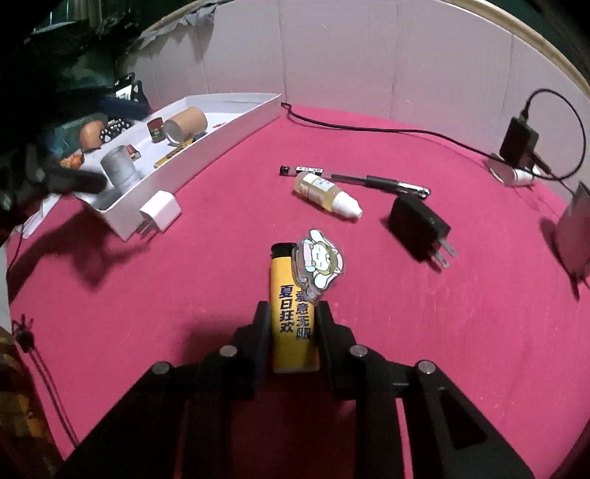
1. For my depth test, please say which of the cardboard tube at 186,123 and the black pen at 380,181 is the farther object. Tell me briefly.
The cardboard tube is further away.
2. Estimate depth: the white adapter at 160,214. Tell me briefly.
Around 17.0cm.
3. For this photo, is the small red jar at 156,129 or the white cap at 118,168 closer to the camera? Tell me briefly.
The white cap, I think.
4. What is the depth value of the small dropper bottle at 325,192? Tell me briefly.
Maybe 16.9cm.
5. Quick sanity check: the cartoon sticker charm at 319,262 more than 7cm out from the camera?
Yes
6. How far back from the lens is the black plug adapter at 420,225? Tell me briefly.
The black plug adapter at 420,225 sits about 13.2cm away.
